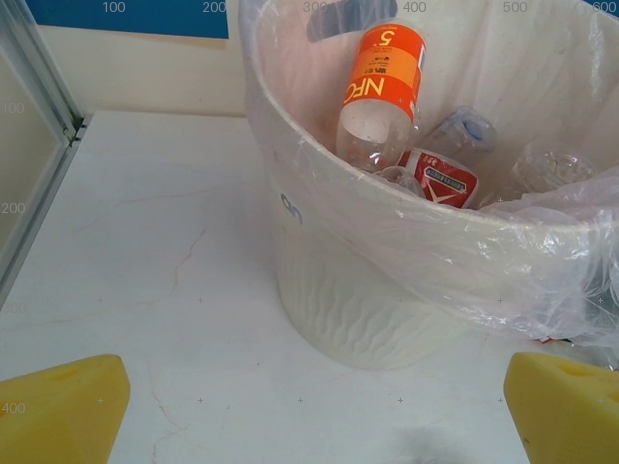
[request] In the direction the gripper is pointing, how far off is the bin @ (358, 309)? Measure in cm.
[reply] 14.8
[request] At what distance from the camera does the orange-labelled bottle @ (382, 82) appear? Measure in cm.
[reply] 28.3
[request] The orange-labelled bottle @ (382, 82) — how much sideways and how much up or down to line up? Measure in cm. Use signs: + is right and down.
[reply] (+5.1, -5.0)
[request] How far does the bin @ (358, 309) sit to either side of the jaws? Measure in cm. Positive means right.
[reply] +3.1
